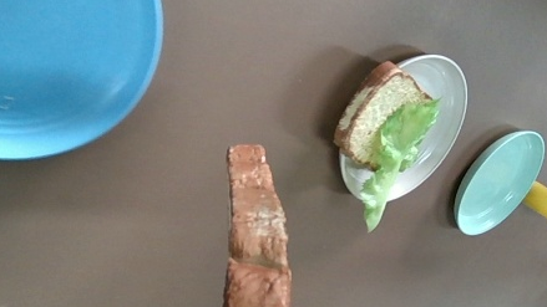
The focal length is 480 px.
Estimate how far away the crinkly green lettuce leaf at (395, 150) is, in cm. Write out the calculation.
True size ≈ 13.8 cm
Opposite edges: (365, 214), (418, 104)
Size in pixels = √((418 - 365)² + (214 - 104)²) = 122 px
Depth = focal length × true size / size in pixels = 480 × 13.8 / 122 = 54.3 cm
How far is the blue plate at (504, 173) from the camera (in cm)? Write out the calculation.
True size ≈ 19.0 cm
Opposite edges: (458, 221), (541, 138)
Size in pixels = √((541 - 458)² + (221 - 138)²) = 117 px
Depth = focal length × true size / size in pixels = 480 × 19.0 / 117 = 77.9 cm
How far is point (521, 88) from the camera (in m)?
0.72
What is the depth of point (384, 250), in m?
0.76
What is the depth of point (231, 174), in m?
0.16
